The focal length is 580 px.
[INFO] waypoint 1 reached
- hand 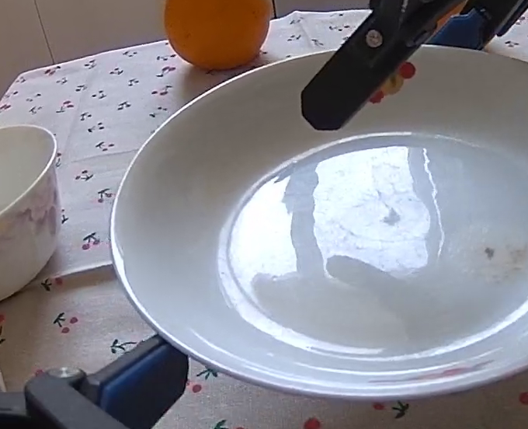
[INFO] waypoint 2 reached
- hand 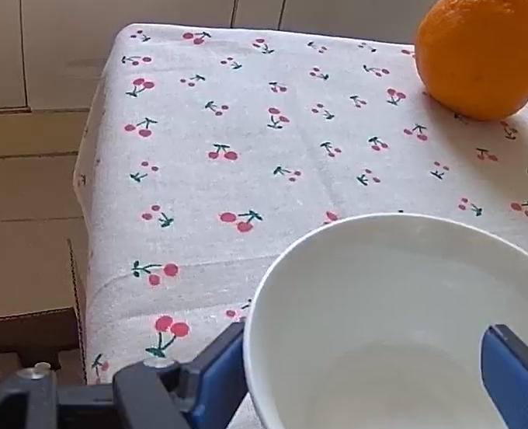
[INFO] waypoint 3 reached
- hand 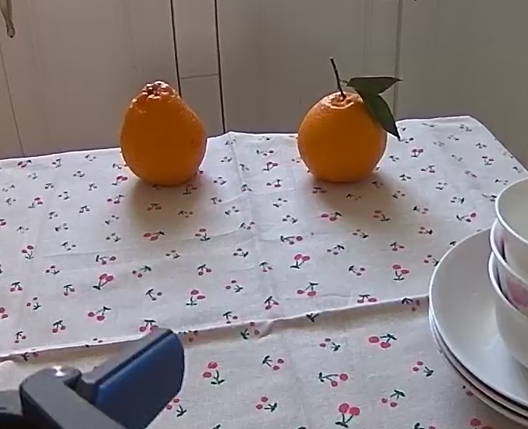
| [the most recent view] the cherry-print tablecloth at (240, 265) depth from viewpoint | 44 centimetres |
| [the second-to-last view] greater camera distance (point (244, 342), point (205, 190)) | Point (205, 190) |
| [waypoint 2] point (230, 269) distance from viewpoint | 23 centimetres |
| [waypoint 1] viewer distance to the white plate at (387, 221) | 18 centimetres |
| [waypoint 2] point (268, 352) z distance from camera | 15 centimetres |
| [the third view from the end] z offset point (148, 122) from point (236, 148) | 19 centimetres |
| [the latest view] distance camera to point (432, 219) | 48 centimetres |
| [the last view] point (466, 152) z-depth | 57 centimetres |
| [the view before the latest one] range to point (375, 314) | 18 centimetres |
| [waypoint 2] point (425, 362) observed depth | 17 centimetres |
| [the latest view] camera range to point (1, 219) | 51 centimetres |
